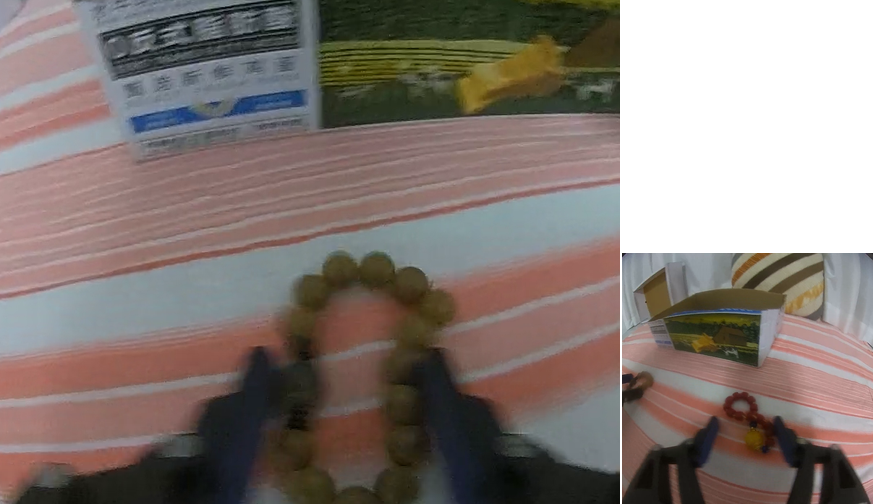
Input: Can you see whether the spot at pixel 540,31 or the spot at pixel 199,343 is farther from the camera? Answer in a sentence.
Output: As for the spot at pixel 540,31 and the spot at pixel 199,343, the farther away is the spot at pixel 540,31.
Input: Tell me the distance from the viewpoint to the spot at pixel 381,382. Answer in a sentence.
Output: The camera depth at the spot at pixel 381,382 is 0.121 m.
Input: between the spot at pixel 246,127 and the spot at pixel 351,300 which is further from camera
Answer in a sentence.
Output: Between the spot at pixel 246,127 and the spot at pixel 351,300, the greater distance from the camera belongs to the spot at pixel 246,127.
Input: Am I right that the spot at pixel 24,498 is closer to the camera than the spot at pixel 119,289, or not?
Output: Yes
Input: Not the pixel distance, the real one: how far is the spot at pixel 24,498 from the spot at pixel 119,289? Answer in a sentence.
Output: The segment joining the spot at pixel 24,498 and the spot at pixel 119,289 has a length of 0.093 m.
